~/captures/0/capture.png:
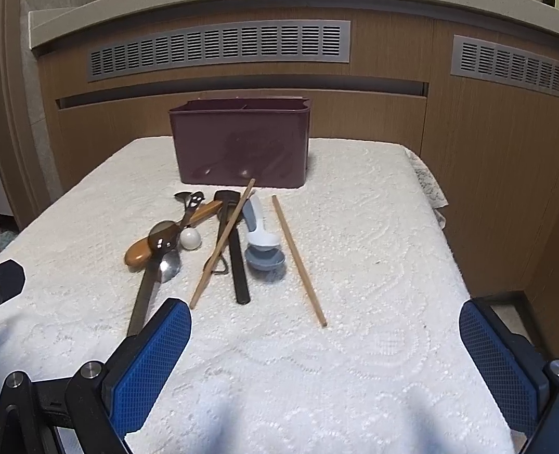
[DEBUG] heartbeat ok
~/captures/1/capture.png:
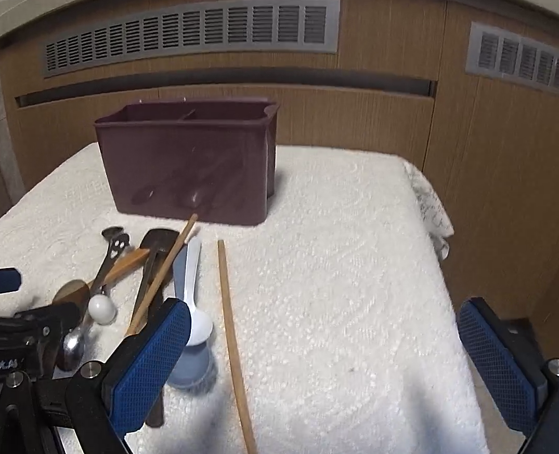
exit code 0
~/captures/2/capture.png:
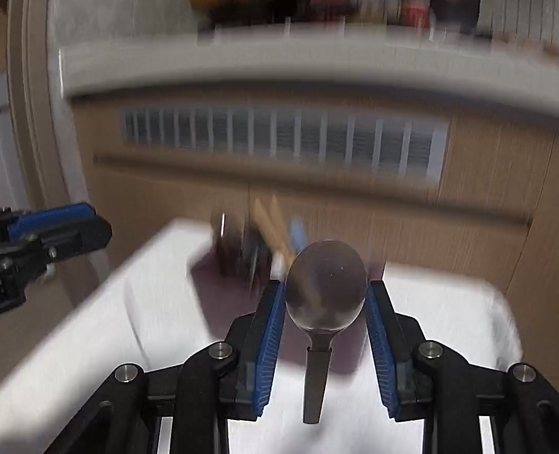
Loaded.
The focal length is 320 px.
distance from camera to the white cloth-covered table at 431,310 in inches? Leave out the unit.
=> 15
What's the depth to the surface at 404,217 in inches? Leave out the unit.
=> 17
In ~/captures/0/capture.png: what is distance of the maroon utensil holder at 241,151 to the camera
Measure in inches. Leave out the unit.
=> 16
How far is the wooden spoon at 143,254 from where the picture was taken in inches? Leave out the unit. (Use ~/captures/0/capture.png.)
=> 11
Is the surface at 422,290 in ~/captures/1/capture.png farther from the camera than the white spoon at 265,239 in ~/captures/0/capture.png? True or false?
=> false
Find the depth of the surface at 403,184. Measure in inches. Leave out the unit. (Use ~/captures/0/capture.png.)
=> 16
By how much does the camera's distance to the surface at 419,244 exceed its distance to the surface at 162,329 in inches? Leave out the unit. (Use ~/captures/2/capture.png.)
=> 2
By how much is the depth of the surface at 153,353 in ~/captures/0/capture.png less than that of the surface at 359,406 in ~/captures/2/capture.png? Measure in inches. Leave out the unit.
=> 7
